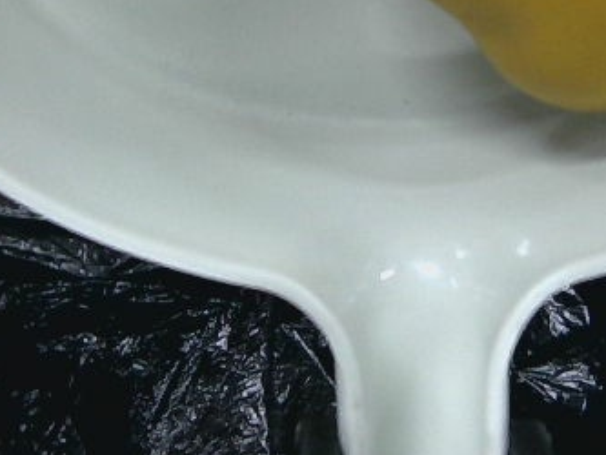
<question>For the point at 282,419 and the point at 153,155, how much farther from the camera is the first?</question>
<answer>5.9 inches.</answer>
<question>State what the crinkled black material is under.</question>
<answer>The crinkled black material is under the glossy white dish-like object.</answer>
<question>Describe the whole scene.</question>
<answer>A glossy white, shallow dish-like object with a wide, channel-shaped neck fills most of the view. Part of a smooth, rounded yellow object shows at the upper right, and crinkled, shiny black material lies beneath the white object.</answer>
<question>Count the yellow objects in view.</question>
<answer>There is one yellow object, partly in view.</answer>
<question>In this picture, how far from the camera is the point seen at 228,60?</question>
<answer>7.5 inches.</answer>
